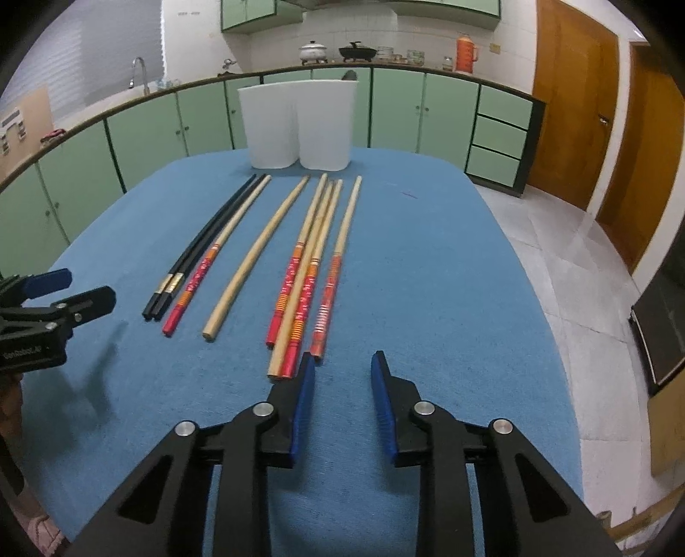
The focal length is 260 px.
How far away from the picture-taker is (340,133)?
273 millimetres

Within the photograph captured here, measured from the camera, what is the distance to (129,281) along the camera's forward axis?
0.552ft

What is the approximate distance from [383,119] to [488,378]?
1.905 meters

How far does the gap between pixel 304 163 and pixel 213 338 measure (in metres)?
0.263

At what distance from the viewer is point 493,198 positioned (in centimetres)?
143.7

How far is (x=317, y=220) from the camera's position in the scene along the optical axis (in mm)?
214

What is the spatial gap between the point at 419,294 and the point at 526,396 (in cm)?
9.0

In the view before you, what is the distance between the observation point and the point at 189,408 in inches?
4.12

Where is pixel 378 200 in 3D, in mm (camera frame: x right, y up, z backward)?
(35, 90, -247)

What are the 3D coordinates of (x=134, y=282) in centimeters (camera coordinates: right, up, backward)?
(-17.2, 0.8, -16.7)

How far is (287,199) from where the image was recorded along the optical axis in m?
0.241

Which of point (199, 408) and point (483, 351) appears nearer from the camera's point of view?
point (199, 408)

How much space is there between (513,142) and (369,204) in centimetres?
175.1

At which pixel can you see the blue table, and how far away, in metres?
[428, 279], 0.169 metres

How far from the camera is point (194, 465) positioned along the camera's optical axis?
0.050 m

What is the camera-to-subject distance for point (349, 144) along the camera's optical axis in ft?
0.966

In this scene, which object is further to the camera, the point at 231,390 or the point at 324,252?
the point at 324,252
